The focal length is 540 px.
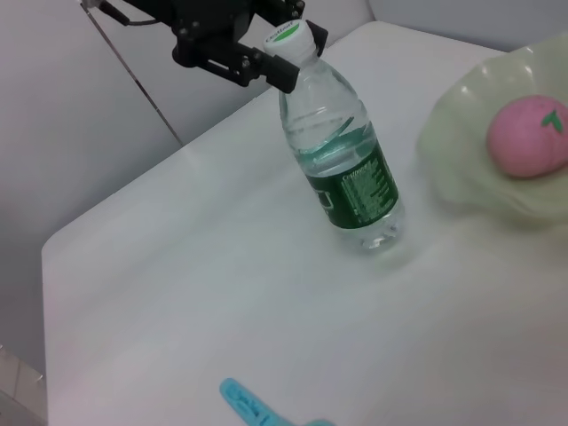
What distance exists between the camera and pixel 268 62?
363 mm

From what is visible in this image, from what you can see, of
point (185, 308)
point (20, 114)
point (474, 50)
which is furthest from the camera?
point (20, 114)

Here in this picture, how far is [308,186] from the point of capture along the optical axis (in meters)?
0.582

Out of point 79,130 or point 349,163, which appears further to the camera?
point 79,130

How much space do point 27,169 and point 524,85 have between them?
24.74 inches

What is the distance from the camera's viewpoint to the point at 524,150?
0.414m

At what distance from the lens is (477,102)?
19.27 inches

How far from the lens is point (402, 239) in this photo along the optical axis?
46.2cm

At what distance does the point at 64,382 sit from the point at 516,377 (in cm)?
40.9

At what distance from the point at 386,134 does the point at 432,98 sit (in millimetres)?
68

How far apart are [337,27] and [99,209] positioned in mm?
448

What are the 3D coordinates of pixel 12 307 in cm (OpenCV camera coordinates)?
(-41.7, 14.0, 81.7)

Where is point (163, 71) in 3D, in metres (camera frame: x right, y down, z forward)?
(-0.183, -0.208, 0.787)

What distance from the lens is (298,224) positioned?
1.777 feet

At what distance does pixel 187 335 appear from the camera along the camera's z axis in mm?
494

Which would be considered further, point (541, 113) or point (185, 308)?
point (185, 308)

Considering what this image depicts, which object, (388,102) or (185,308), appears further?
(388,102)

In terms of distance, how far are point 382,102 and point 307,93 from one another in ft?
0.941

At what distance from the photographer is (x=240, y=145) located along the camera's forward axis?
72.4 cm

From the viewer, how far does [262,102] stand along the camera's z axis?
2.604ft

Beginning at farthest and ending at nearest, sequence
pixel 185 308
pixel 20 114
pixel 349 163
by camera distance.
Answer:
pixel 20 114 > pixel 185 308 > pixel 349 163

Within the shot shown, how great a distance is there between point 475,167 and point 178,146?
521mm

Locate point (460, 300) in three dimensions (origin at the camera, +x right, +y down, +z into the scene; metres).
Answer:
(0.123, 0.062, 0.392)
